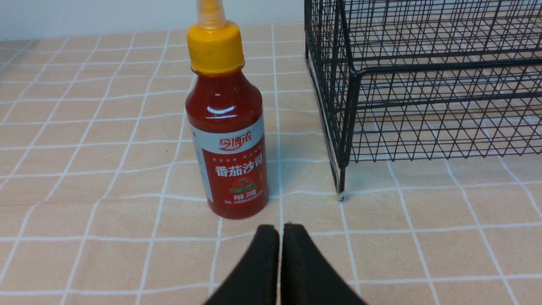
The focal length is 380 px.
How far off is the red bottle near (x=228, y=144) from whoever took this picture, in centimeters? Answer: About 24.8cm.
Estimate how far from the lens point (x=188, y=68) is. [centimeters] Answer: About 48.4cm.
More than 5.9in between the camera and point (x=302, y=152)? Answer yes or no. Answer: Yes.
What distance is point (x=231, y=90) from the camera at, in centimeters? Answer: About 23.4cm.
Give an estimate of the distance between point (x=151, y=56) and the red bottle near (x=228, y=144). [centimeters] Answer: About 31.7cm.
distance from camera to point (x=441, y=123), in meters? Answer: About 0.364m.
